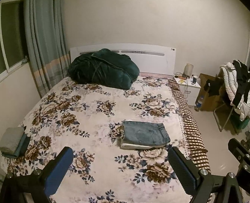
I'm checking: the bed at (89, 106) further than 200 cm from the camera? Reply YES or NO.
NO.
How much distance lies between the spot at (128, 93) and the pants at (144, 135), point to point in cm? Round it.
63 cm.
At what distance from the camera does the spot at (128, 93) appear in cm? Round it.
128 cm.
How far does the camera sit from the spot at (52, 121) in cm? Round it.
89 cm.
